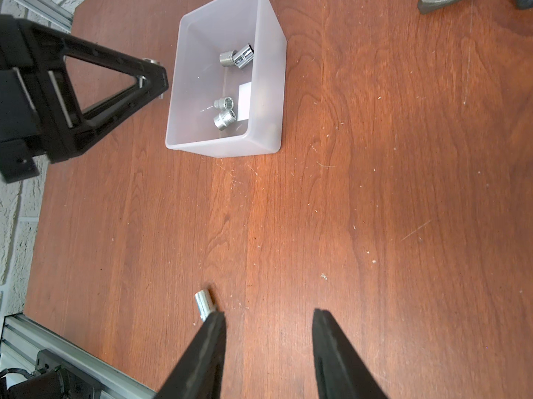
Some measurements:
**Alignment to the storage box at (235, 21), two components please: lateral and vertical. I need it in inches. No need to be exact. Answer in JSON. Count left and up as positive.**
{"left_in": 2, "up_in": 5}

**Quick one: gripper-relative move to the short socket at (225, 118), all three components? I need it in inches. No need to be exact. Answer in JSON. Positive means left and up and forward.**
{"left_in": 2, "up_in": 1, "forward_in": 10}

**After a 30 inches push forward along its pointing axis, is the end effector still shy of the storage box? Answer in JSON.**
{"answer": false}

